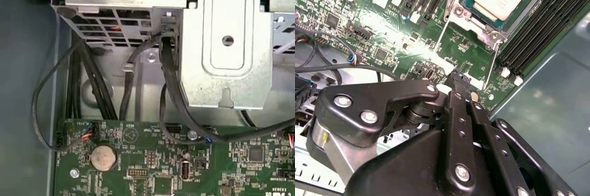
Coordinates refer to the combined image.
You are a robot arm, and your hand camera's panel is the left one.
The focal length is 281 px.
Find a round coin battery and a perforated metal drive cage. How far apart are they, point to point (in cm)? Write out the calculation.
Round coin battery: pixel (103, 158), depth ≈ 22.2 cm
Perforated metal drive cage: pixel (229, 31), depth ≈ 14.7 cm
Gap across the image ≈ 11.3 cm
Depth gap = 22.2 - 14.7 = 7.5 cm
Total distance = √(gap across the image² + depth gap²) = √(11.3² + 7.5²) = 13.6 cm
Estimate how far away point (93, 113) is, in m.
0.246
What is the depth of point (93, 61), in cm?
23.9
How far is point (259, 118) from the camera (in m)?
0.239
